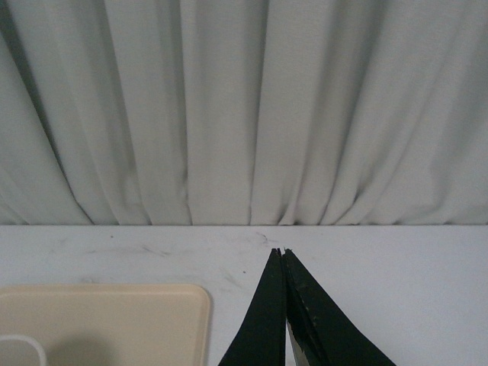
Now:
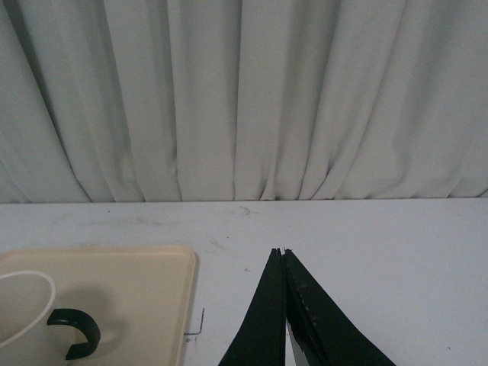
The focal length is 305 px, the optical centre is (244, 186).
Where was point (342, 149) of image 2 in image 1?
[375, 174]
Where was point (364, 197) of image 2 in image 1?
[393, 222]
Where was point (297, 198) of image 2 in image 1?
[319, 223]
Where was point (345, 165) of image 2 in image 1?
[376, 191]
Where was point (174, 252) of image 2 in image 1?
[184, 290]
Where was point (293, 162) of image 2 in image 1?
[317, 186]
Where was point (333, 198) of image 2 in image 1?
[359, 224]
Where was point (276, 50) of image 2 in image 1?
[307, 65]
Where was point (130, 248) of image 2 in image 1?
[135, 286]
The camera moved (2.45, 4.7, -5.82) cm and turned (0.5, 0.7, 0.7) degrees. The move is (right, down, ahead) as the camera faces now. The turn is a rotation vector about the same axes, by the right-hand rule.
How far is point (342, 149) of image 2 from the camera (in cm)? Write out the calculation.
In image 1: (375, 174)
Lens distortion: small
With the camera's turn undone = (375, 174) rotated by (-0.5, -0.7, -0.7) degrees = (370, 175)
Disparity in x = 370 - 342 = 28 px
Pixels from centre = 370 - 244 = 126 px
Depth = (focal length * move right - pixels from centre * move ahead) / disparity = (305 * 2.45 - 126 * (-5.82)) / 28 = (747.25 - (-733.32)) / 28 = 1480.57 / 28 = 52.9 cm
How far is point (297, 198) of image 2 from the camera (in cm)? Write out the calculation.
In image 1: (319, 223)
Lens distortion: small
With the camera's turn undone = (319, 223) rotated by (-0.5, -0.7, -0.7) degrees = (316, 225)
Disparity in y = 225 - 198 = 27 px
Pixels from centre = 225 - 186 = 39 px
Depth = (focal length * move down - pixels from centre * move ahead) / disparity = (305 * 4.7 - 39 * (-5.82)) / 27 = (1433.5 - (-226.98)) / 27 = 1660.48 / 27 = 61.5 cm
